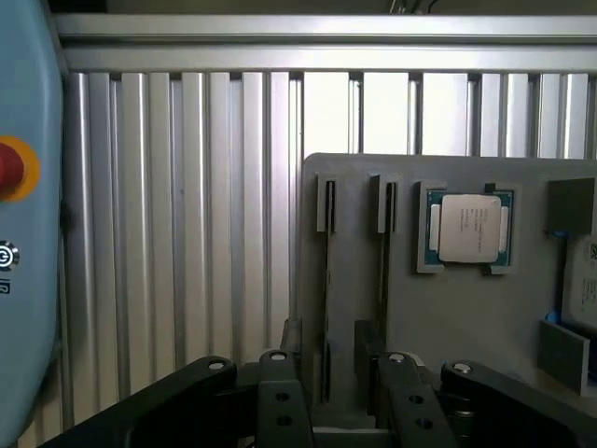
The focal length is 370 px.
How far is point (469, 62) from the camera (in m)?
0.243
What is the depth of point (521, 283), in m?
0.242
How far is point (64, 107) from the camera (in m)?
0.244
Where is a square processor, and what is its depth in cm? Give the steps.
Position in the image: (471, 217)
Endpoints: (468, 262), (471, 194)
Span in pixels = √((471 - 468)² + (262 - 194)²) = 68 px
True span ≈ 4.2 cm
Distance from the camera = focal length · true span / span in pixels = 370 · 4.2 / 68 = 22.9 cm
